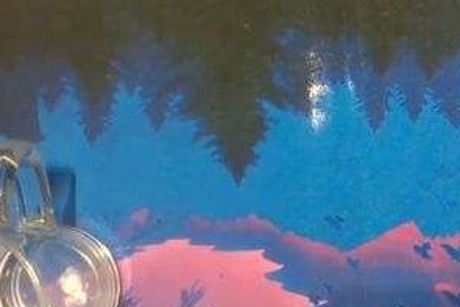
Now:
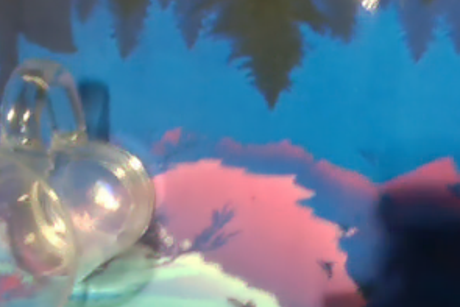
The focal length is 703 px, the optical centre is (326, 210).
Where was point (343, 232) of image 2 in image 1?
[313, 304]
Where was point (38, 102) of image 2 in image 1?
[7, 180]
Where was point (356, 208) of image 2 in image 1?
[325, 277]
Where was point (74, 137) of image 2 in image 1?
[41, 220]
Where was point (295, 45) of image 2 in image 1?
[259, 122]
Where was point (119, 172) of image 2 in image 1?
[86, 254]
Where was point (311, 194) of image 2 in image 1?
[279, 267]
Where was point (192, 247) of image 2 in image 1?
out of view
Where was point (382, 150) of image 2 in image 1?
[348, 217]
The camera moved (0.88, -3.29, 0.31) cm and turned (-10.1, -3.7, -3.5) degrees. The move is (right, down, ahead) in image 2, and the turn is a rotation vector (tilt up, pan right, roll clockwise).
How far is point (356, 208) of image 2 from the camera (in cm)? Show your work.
In image 1: (325, 277)
Lens distortion: small
Corrected for the turn = (325, 277) rotated by (10.1, 3.7, 3.5) degrees = (370, 154)
Shift in y = 154 - 208 = -54 px
Pixels from centre = 154 - 210 = -56 px
Depth = (focal length * move down - pixels from centre * move ahead) / shift = (703 * (-3.29) - (-56) * 0.31) / (-54) = (-2312.87 - (-17.36)) / (-54) = -2295.51 / (-54) = 42.5 cm
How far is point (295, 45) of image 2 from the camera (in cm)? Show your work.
In image 1: (259, 122)
Lens distortion: small
Corrected for the turn = (259, 122) rotated by (10.1, 3.7, 3.5) degrees = (313, -10)
Shift in y = -10 - 45 = -55 px
Pixels from centre = -10 - 210 = -220 px
Depth = (focal length * move down - pixels from centre * move ahead) / shift = (703 * (-3.29) - (-220) * 0.31) / (-55) = (-2312.87 - (-68.2)) / (-55) = -2244.67 / (-55) = 40.8 cm
